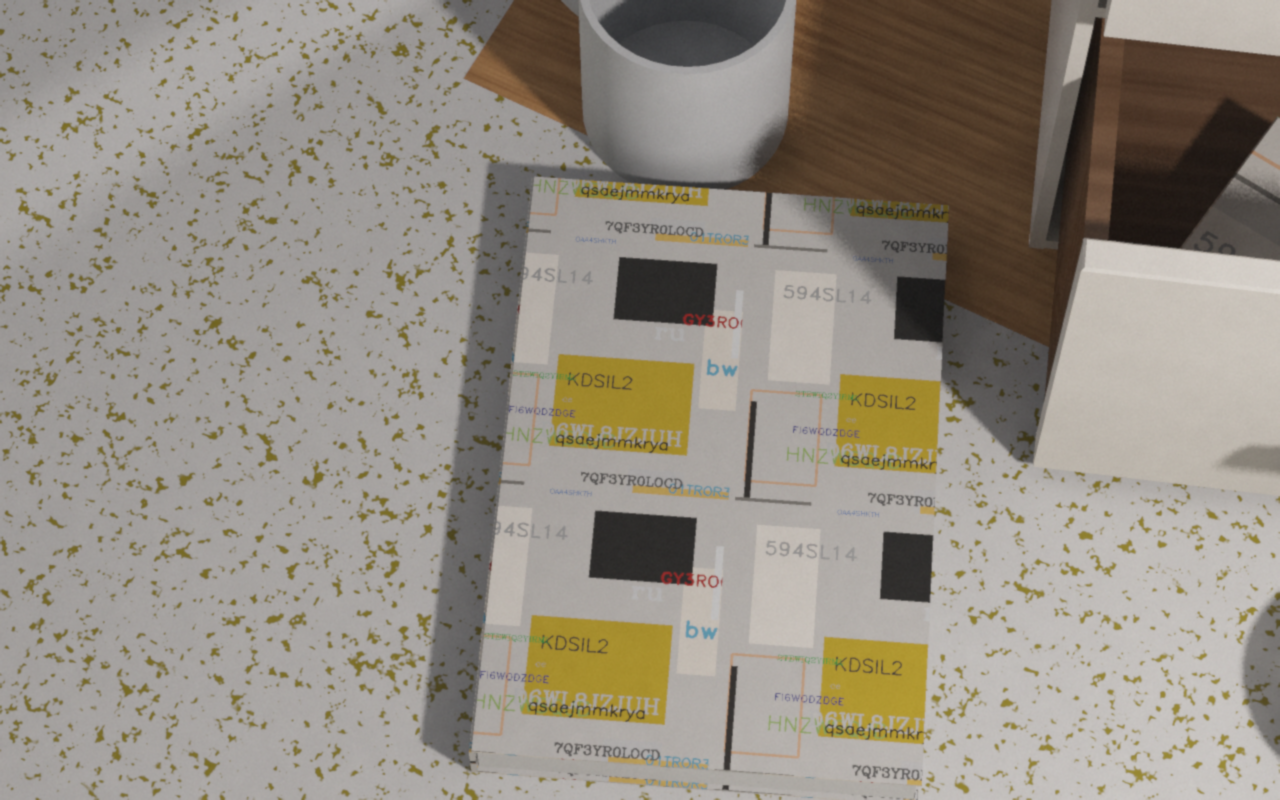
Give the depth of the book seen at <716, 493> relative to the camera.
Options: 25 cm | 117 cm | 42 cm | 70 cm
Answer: 117 cm
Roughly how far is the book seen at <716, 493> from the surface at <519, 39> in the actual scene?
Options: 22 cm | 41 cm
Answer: 22 cm
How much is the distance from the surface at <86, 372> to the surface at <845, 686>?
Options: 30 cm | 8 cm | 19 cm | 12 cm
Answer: 30 cm
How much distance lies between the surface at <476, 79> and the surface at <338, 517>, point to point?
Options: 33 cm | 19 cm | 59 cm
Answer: 19 cm
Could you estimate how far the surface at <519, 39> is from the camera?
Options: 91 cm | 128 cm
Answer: 128 cm
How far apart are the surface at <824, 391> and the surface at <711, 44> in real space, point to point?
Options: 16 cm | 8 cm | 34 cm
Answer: 16 cm
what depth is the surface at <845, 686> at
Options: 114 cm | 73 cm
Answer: 114 cm
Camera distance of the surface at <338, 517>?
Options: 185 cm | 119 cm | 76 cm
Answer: 119 cm
